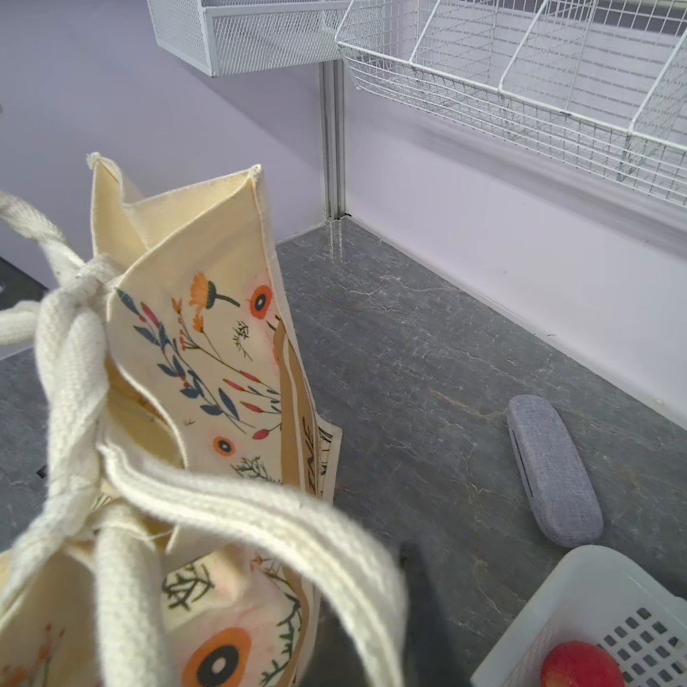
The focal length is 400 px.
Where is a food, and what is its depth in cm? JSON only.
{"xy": [582, 683], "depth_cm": 26.5}
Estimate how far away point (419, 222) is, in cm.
71.4
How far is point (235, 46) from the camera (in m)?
0.437
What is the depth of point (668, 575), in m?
0.372
